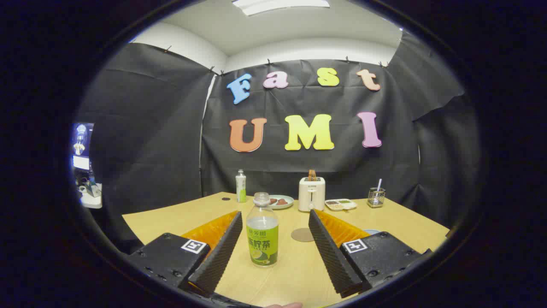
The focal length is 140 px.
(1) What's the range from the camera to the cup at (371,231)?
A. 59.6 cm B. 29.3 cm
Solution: B.
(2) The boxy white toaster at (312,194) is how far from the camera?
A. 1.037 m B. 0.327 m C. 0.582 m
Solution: C.
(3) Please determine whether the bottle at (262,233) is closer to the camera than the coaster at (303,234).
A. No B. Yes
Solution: B.
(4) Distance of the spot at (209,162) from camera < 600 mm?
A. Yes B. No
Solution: B.
